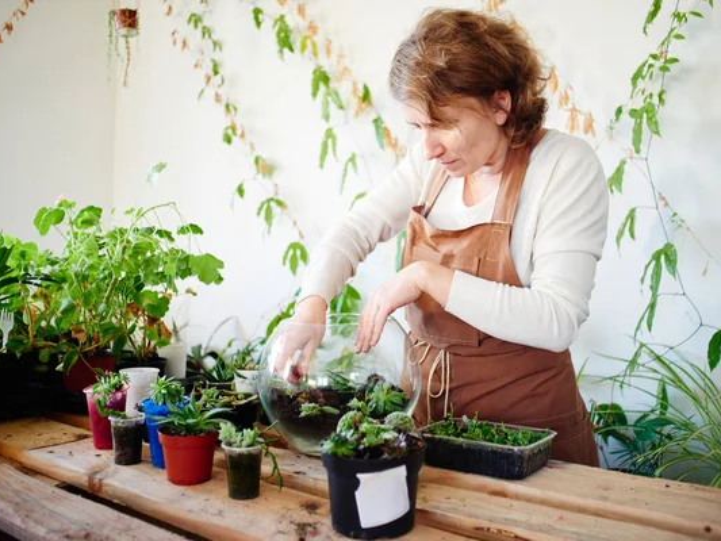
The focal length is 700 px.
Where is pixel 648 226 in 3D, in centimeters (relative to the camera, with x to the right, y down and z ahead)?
(88, -14, 218)

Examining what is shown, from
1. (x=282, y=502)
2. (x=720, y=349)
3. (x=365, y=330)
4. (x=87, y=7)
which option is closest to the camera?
(x=282, y=502)

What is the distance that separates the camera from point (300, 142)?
9.75 feet

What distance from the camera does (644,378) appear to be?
2.12 meters

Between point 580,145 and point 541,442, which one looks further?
point 580,145

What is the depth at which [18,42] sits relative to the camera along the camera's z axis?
9.91ft

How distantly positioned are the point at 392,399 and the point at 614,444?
1.47m

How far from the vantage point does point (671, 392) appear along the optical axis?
2.16m

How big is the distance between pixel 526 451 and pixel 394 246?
165 centimetres

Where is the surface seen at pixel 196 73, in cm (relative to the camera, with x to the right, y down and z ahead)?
(-78, -93, 331)

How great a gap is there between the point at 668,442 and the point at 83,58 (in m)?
2.96

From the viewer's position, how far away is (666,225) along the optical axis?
2142mm

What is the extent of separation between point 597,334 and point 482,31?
1274 mm

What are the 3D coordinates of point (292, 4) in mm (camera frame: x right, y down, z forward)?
(-287, -1128, 2980)

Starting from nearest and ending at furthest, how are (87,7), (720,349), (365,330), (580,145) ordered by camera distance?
(365,330) → (580,145) → (720,349) → (87,7)

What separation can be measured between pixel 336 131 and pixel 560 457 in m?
1.78

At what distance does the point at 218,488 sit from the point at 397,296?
44 centimetres

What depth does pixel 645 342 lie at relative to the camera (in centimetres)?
219

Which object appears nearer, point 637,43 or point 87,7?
point 637,43

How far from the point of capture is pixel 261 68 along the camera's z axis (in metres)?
3.09

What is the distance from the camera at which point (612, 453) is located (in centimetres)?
224

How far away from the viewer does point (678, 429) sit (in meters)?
2.08

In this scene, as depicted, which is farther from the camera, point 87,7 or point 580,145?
point 87,7
